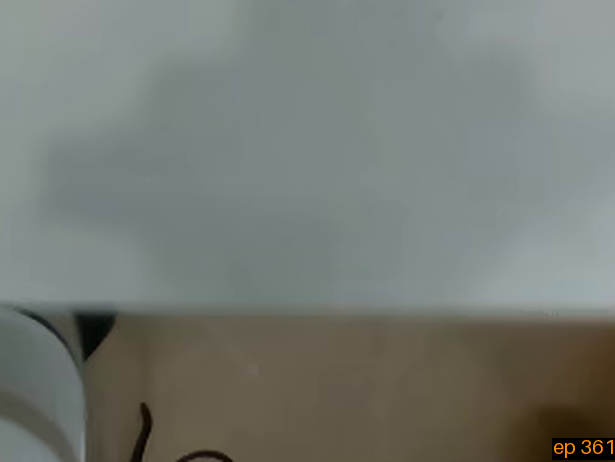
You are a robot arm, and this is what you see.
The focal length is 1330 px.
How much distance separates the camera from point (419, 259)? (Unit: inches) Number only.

15.1

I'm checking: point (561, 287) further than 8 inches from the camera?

yes

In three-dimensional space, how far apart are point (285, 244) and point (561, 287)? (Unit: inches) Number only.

3.2

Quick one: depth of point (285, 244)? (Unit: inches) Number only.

14.8

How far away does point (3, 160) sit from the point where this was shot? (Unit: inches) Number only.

14.0

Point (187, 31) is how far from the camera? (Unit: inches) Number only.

14.0

